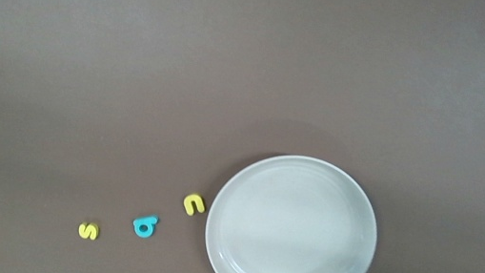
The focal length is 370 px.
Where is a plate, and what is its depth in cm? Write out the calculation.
Location: (291, 226)
Opposite edges: (206, 233), (375, 233)
Size in pixels = 375 − 206 = 169 px
Actual size ≈ 20.0 cm
Depth = focal length × actual size / size in pixels = 370 × 20.0 / 169 = 43.8 cm
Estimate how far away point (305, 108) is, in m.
0.42
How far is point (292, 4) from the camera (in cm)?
40.0
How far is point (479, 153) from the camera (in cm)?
41.2
